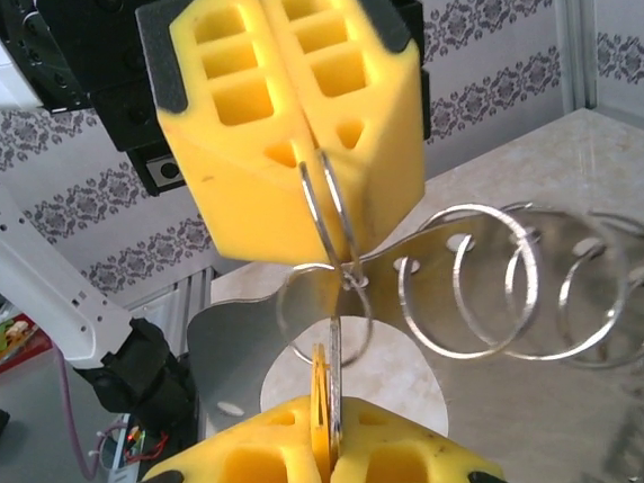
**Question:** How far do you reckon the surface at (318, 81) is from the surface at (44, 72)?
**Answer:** ~0.193 m

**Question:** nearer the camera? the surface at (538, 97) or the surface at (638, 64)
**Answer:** the surface at (638, 64)

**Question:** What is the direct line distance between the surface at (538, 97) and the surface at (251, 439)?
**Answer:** ~0.861 m

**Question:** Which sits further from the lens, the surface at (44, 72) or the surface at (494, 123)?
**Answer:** the surface at (494, 123)

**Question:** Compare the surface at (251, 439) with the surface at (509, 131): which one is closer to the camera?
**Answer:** the surface at (251, 439)

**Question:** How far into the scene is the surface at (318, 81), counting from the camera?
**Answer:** ~0.084 m

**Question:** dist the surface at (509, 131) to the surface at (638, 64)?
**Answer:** ~0.208 m

